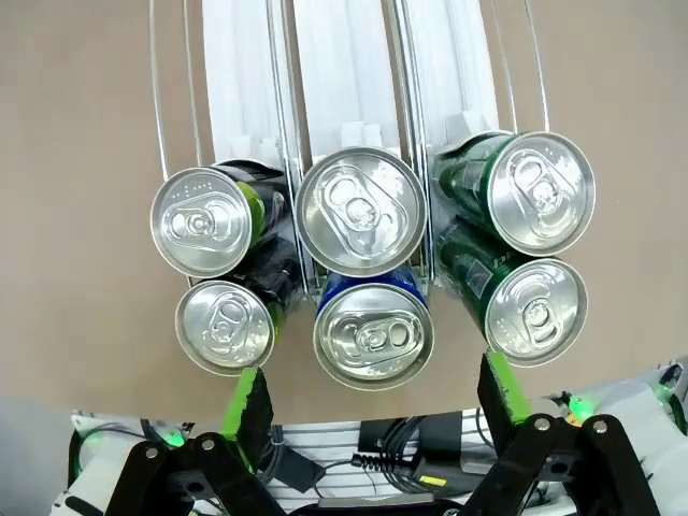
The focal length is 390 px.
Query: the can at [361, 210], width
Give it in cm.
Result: Approx. 5.0 cm.
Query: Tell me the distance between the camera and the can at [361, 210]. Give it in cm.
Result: Approx. 14.6 cm.
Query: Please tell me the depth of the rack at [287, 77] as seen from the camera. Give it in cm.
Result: Approx. 25.9 cm.
